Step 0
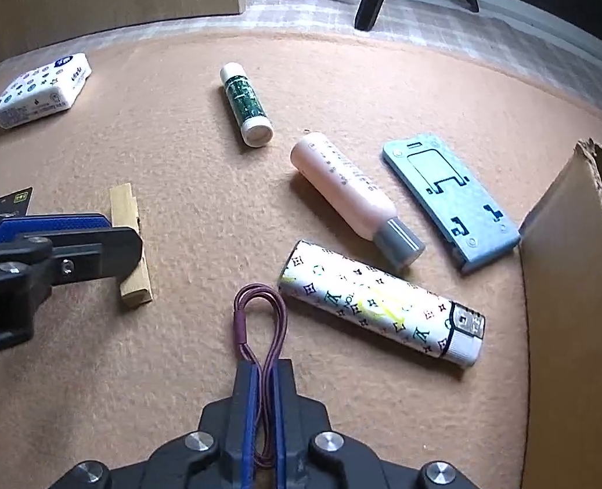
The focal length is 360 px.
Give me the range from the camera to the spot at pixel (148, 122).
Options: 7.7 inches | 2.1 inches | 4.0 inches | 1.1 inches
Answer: 7.7 inches
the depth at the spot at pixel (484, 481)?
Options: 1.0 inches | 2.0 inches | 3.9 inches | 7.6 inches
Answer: 3.9 inches
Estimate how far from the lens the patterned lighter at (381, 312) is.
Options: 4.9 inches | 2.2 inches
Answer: 4.9 inches
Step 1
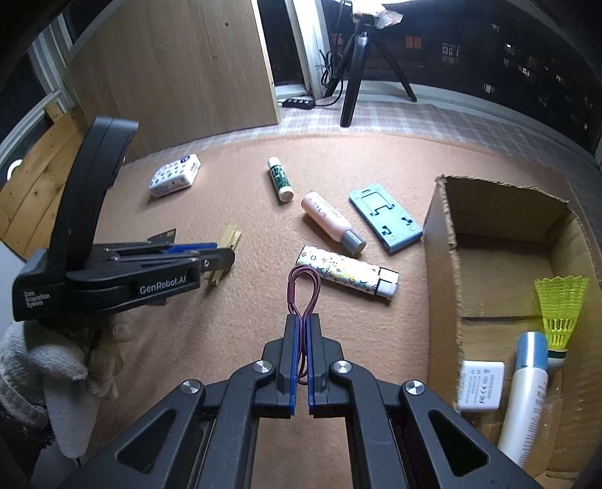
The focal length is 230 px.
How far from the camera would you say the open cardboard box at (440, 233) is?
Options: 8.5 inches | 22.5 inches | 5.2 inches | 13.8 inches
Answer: 5.2 inches
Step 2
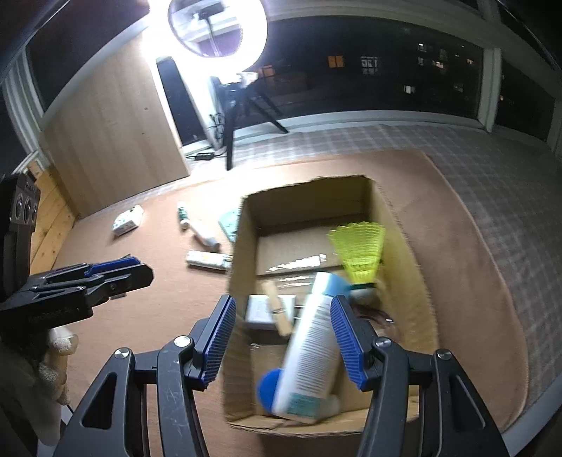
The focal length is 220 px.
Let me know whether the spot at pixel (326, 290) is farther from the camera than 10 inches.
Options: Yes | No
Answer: No
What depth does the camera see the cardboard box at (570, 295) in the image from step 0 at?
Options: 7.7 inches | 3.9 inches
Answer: 3.9 inches
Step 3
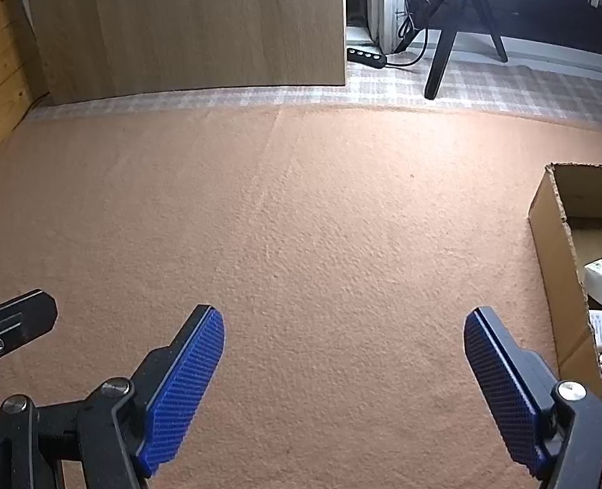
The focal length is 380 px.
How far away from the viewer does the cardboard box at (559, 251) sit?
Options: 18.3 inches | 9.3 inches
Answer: 9.3 inches
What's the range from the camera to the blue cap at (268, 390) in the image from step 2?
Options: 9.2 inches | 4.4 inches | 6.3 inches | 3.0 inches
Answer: 6.3 inches
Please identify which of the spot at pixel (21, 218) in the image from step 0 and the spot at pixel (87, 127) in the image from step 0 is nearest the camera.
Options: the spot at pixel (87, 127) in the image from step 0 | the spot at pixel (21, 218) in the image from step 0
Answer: the spot at pixel (21, 218) in the image from step 0
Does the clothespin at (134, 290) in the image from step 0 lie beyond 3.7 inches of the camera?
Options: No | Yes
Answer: Yes
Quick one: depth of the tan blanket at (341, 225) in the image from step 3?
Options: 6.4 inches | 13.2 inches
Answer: 13.2 inches
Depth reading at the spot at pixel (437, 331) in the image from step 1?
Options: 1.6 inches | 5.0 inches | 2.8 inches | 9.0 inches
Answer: 5.0 inches
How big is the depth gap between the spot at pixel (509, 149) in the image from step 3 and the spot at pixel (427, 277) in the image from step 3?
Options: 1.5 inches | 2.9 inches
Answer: 2.9 inches
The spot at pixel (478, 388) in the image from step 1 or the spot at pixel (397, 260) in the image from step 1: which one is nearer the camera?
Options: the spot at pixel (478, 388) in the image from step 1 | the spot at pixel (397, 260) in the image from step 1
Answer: the spot at pixel (478, 388) in the image from step 1
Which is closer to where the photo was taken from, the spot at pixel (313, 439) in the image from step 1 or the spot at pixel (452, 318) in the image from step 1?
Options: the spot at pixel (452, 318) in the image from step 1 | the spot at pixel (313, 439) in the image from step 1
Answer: the spot at pixel (452, 318) in the image from step 1
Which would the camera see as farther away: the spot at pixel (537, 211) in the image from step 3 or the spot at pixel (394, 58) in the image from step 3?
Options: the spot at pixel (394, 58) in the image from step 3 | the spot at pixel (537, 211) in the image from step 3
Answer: the spot at pixel (394, 58) in the image from step 3
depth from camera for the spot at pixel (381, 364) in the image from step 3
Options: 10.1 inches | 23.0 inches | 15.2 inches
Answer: 10.1 inches
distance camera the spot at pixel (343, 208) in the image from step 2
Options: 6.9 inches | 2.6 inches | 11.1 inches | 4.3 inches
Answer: 11.1 inches
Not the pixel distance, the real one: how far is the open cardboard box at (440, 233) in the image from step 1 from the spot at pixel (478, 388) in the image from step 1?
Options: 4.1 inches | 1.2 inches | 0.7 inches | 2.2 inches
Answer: 4.1 inches
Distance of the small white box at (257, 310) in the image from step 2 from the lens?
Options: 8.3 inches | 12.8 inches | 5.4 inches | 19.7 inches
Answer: 8.3 inches
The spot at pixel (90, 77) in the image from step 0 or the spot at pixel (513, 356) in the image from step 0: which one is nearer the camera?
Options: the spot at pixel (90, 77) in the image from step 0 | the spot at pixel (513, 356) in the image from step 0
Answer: the spot at pixel (513, 356) in the image from step 0
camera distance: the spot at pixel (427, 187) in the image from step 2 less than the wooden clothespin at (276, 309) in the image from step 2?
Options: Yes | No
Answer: No
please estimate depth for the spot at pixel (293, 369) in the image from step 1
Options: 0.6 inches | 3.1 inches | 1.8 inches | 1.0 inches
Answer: 3.1 inches
